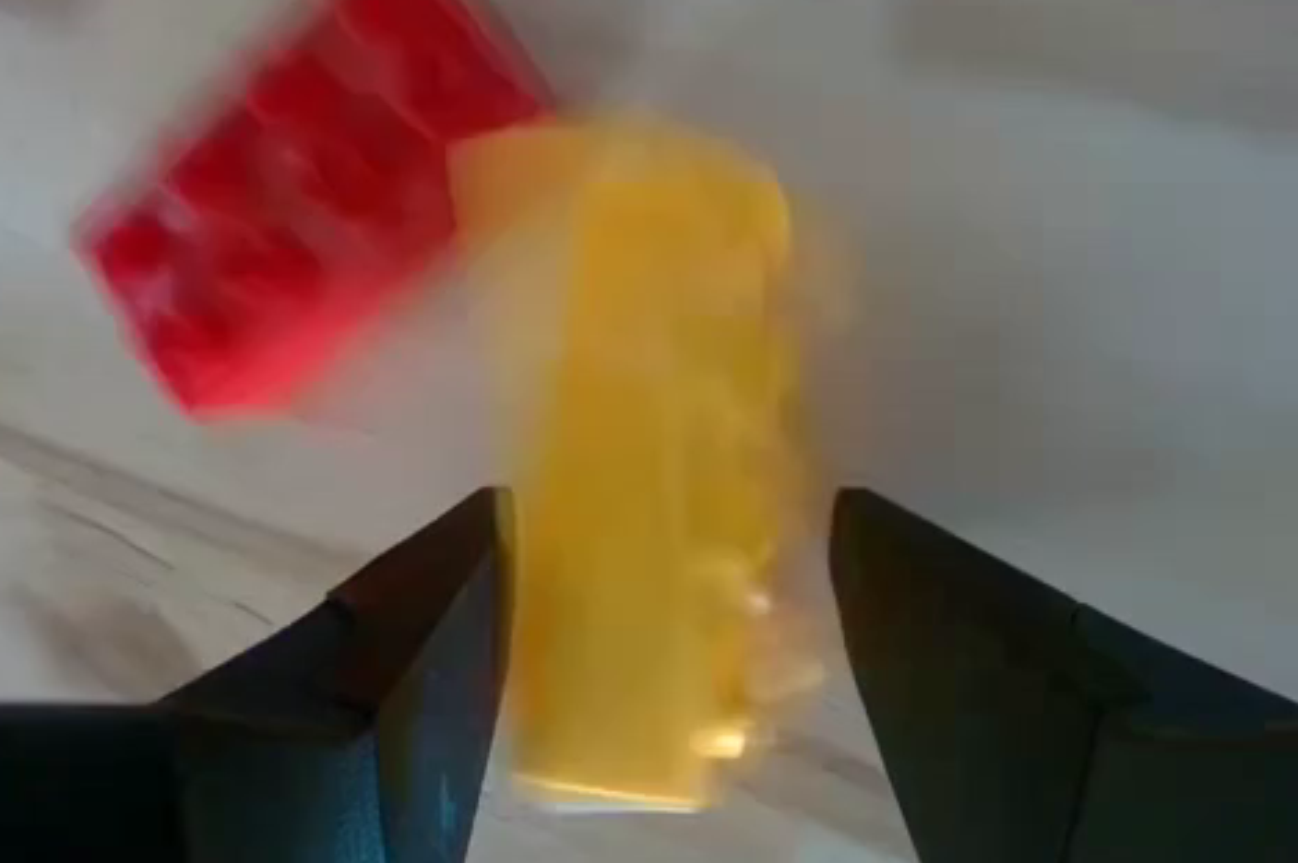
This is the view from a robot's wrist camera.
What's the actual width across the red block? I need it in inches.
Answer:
Around 1.3 inches
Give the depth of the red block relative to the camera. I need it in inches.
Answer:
Around 4.5 inches
